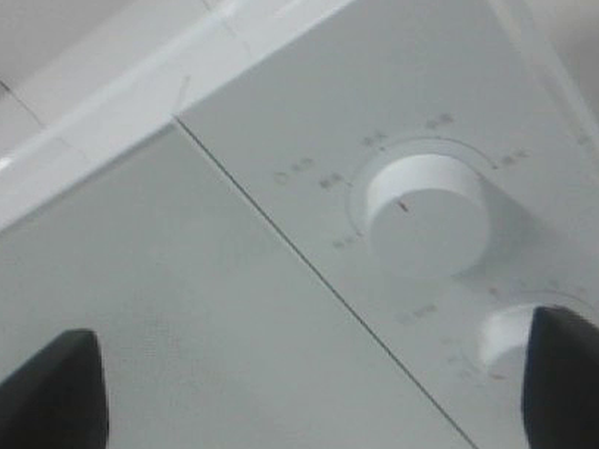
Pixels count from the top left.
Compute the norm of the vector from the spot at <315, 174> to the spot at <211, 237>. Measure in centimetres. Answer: 4.5
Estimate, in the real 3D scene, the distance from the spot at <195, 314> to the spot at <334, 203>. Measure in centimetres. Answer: 7.3
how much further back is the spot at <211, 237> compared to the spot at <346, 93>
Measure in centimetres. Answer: 3.8
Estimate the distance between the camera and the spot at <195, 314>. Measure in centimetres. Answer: 27.0
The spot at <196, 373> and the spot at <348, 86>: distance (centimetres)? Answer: 13.7
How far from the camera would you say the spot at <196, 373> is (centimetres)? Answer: 28.9
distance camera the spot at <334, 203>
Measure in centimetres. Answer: 23.3
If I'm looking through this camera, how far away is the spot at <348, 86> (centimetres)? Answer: 20.8
